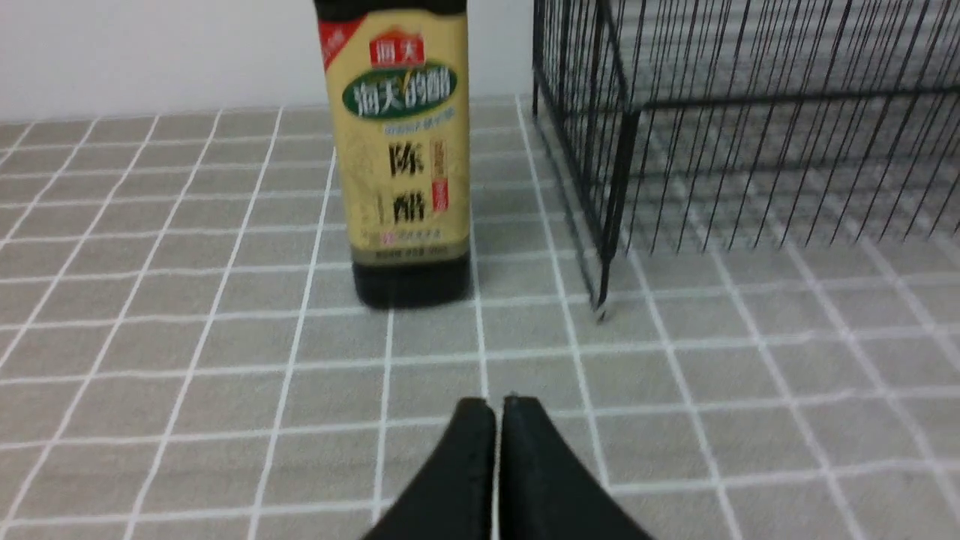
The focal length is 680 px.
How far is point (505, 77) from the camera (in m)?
0.565
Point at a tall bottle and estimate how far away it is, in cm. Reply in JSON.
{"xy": [391, 40], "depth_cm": 27.7}
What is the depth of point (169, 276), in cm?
39.0
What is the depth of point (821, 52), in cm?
58.9
